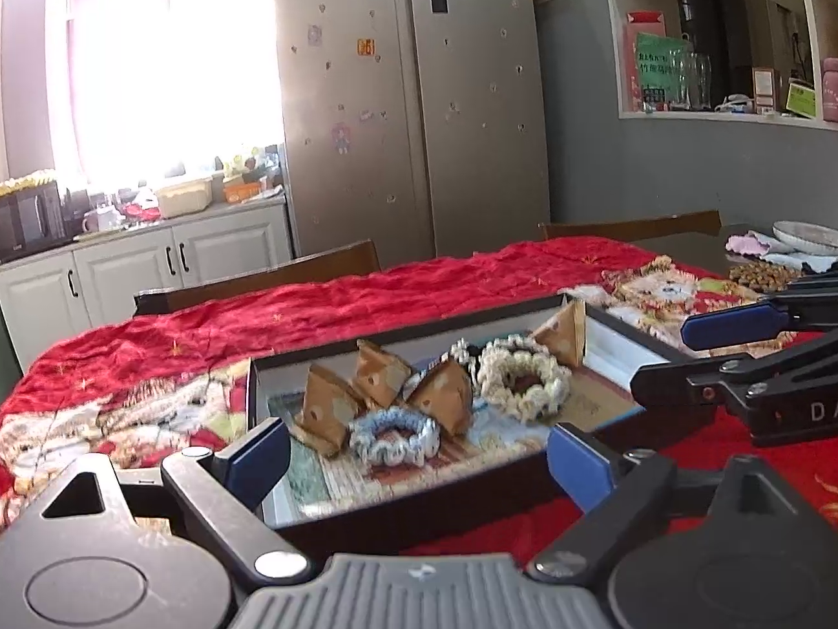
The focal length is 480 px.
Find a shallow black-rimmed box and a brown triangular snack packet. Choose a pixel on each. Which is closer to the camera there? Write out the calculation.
Shallow black-rimmed box: at (495, 492), depth ~ 24.8 cm
Brown triangular snack packet: at (560, 335), depth ~ 39.9 cm
Depths: 24.8 < 39.9
Closer: shallow black-rimmed box
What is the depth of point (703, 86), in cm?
112.6
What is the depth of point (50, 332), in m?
1.567
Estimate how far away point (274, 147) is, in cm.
194.7
